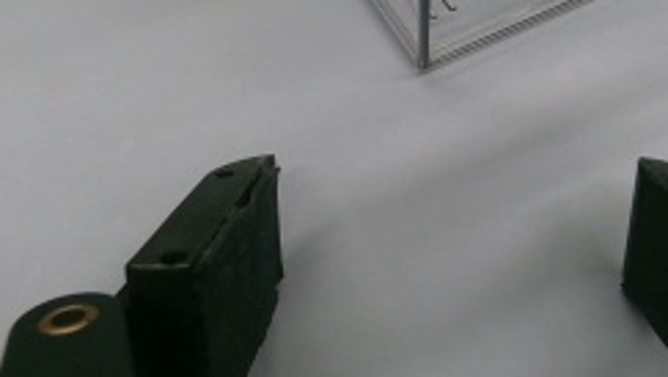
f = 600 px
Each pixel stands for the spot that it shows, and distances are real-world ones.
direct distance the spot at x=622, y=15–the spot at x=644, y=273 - 3 inches.
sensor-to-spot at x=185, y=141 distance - 5 inches.
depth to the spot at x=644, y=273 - 3 inches.
